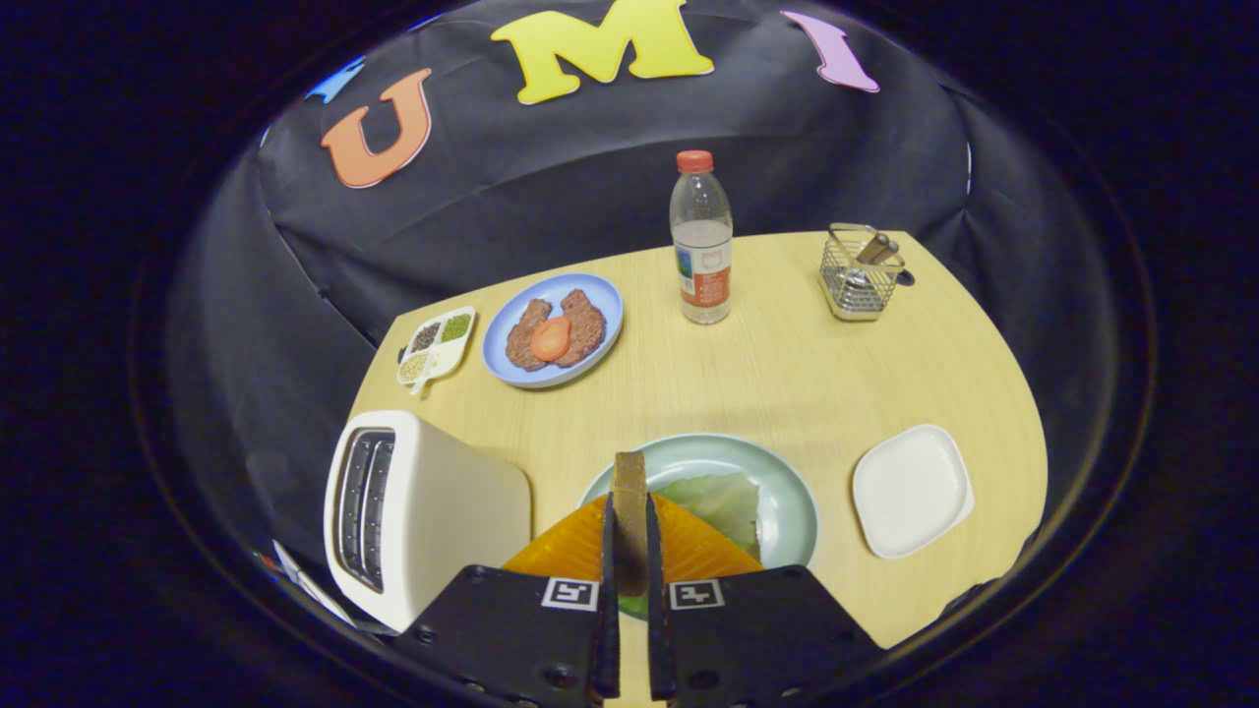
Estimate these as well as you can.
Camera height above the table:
0.295 meters
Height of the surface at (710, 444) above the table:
0.020 meters
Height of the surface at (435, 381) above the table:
0.000 meters
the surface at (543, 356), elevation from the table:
0.023 meters
